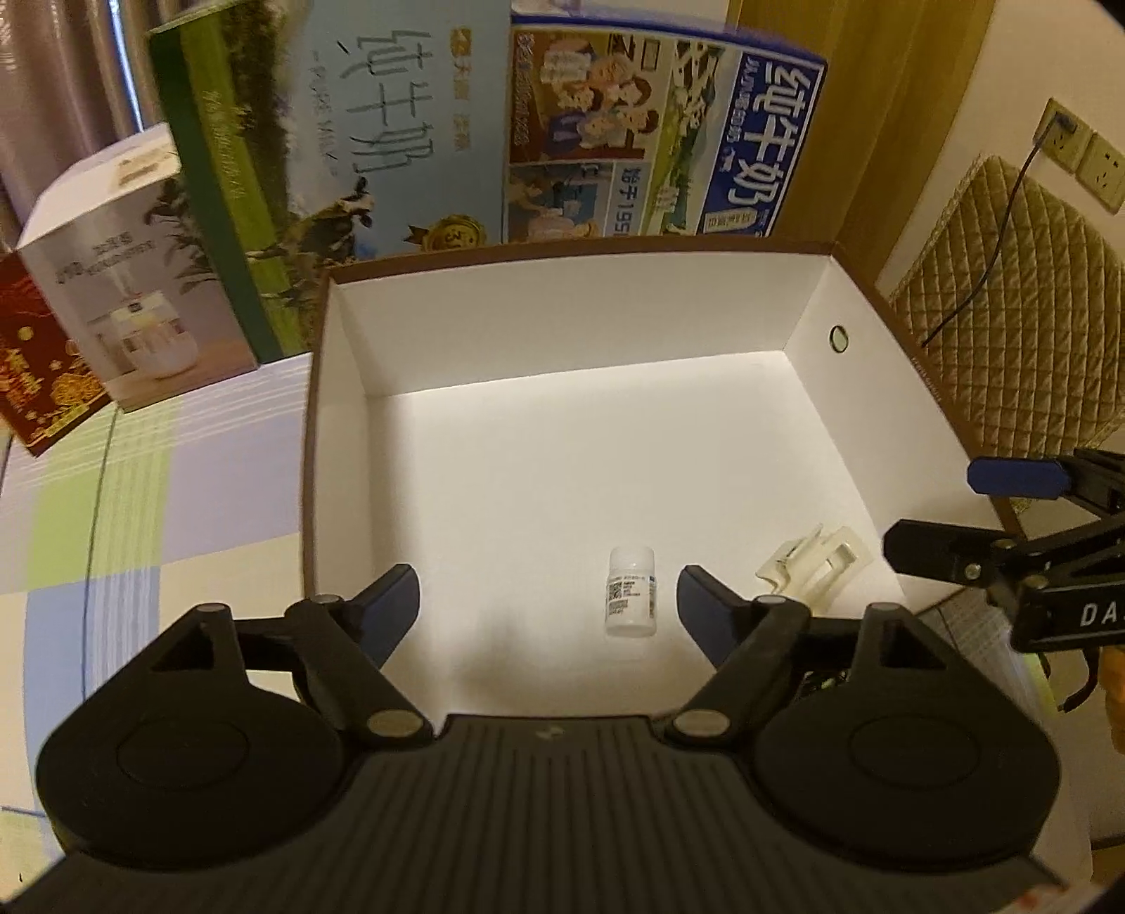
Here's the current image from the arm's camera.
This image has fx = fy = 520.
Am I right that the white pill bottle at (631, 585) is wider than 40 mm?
no
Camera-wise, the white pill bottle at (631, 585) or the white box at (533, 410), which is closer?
Going with the white pill bottle.
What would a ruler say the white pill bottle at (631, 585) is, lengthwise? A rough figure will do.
That's around 5 cm.
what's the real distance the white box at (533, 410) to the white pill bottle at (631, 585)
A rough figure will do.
14 cm
